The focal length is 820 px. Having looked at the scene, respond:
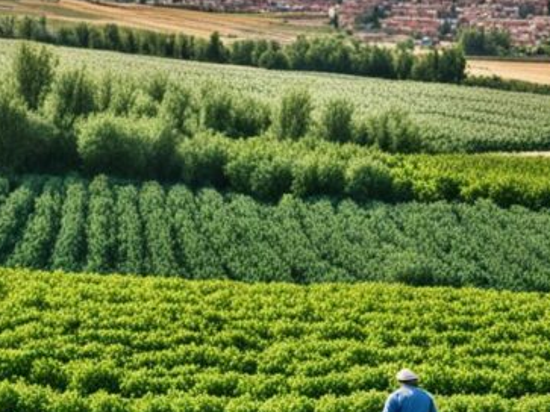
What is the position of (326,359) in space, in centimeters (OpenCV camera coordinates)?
(121, 391, 2163)

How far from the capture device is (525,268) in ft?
129

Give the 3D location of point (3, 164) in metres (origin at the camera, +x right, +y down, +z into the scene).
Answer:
(-16.35, -2.57, 47.92)

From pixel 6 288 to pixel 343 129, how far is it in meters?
45.2

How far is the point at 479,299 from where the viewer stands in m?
30.0

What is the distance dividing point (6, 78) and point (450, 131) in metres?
41.7

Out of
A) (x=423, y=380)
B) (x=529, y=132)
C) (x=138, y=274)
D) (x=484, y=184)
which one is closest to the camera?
(x=423, y=380)

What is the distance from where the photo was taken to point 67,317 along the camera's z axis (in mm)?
22829

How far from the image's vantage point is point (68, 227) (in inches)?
1454

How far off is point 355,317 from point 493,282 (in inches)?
508

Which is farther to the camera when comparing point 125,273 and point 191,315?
point 125,273

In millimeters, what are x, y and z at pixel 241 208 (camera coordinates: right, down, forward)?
(-1885, 128, 44569)

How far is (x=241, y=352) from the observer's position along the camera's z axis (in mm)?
21863

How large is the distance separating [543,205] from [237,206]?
60.5ft

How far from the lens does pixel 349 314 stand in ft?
85.6

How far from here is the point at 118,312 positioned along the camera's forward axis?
24054mm

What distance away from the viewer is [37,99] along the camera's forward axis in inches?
2289

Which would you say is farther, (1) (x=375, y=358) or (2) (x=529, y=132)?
(2) (x=529, y=132)

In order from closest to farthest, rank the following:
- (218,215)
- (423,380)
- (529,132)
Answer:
1. (423,380)
2. (218,215)
3. (529,132)

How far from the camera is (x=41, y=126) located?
4888 cm

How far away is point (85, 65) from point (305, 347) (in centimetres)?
4375

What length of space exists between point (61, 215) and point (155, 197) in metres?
6.33
